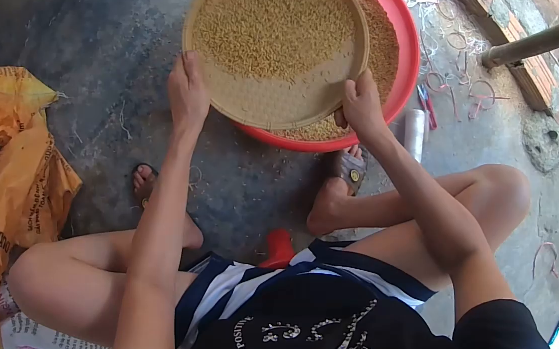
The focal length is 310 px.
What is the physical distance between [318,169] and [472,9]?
2.150ft

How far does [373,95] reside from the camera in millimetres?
385

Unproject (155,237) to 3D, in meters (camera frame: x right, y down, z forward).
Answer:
(-0.156, 0.084, 0.364)

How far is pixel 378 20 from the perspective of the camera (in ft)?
2.01

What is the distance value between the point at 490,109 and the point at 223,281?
81.2 centimetres

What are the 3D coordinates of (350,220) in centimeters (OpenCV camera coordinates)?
(13.7, 9.2, 59.2)

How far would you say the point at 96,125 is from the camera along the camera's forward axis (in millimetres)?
658

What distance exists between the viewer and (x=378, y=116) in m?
0.38

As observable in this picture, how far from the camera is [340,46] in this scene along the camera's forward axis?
42.3 cm

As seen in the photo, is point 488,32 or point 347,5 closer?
point 347,5

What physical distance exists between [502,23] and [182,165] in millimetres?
896

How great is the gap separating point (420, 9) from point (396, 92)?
1.097 ft

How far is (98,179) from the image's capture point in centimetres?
67.2

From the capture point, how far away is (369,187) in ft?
2.39

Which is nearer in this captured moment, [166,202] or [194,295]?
[166,202]

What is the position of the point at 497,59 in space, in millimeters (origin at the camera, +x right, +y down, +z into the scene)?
(601, -297, 648)

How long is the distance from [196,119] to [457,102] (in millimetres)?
681

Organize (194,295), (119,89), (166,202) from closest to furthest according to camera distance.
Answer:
(166,202)
(194,295)
(119,89)

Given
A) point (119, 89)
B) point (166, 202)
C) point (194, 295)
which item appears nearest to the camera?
point (166, 202)

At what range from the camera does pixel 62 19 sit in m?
0.65

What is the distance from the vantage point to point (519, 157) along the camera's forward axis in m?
0.72

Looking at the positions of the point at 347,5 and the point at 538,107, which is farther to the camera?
the point at 538,107

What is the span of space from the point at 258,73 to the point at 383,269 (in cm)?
34.4
